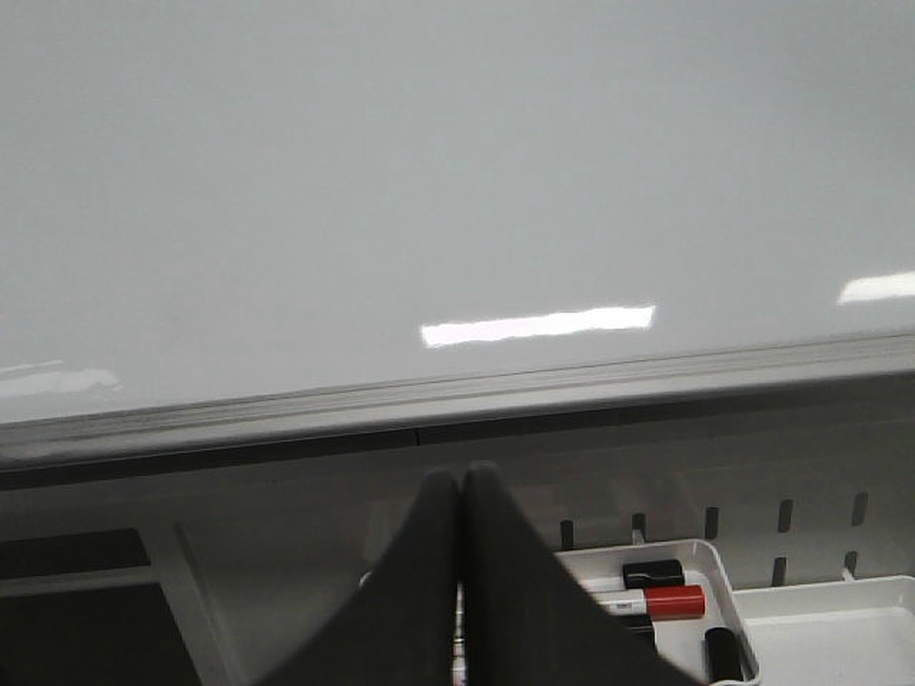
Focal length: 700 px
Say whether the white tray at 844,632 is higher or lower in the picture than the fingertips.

lower

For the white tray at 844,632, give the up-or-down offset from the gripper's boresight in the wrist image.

23.1 cm down

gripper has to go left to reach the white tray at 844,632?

no

